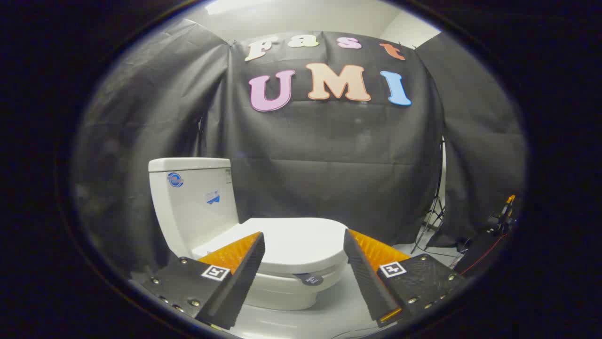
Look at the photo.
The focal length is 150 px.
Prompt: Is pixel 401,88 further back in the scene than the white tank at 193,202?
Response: yes

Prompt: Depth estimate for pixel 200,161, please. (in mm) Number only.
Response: 436

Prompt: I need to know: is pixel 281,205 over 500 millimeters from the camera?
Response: yes

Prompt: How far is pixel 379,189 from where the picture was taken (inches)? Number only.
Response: 29.3

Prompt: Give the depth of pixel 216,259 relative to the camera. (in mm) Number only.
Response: 80

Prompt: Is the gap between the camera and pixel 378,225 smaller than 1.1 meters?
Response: yes

